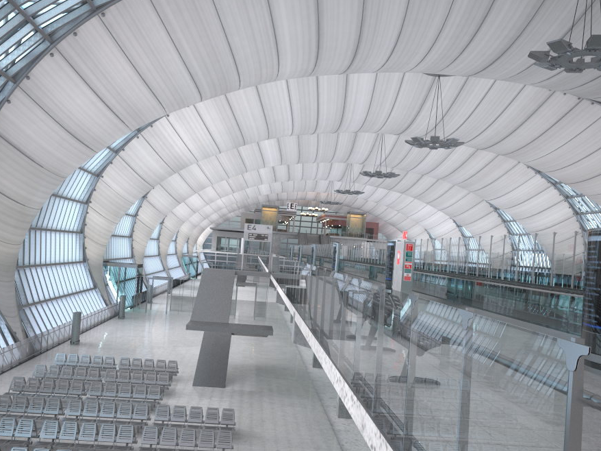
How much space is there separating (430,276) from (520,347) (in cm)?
1757

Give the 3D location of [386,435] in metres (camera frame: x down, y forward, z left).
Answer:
(1.49, 4.30, -0.61)

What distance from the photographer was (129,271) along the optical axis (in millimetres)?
52006

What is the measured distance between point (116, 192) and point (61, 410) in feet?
93.2

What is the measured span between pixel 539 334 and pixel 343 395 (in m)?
4.40

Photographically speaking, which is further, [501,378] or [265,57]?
[265,57]

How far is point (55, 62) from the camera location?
25.3m

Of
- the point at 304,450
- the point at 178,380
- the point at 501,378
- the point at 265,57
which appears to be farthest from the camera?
the point at 265,57

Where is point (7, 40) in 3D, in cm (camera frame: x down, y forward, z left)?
(-687, 2253, 1090)

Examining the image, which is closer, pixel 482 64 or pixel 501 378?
pixel 501 378

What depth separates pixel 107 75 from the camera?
26.8 meters

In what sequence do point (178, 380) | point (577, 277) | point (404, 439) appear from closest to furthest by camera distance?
point (404, 439), point (577, 277), point (178, 380)

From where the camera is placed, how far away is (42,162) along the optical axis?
2863cm

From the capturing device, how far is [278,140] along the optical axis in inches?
2472

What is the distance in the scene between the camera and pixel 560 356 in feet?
6.66

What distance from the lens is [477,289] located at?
610 inches

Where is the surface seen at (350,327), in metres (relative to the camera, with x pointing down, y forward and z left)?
(1.03, 6.17, -0.50)

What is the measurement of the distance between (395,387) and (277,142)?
59.9 metres

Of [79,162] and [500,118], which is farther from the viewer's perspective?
[500,118]

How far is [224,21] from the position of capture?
1041 inches

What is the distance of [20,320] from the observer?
31057 millimetres

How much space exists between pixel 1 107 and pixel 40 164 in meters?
3.83

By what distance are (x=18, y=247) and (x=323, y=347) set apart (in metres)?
27.1
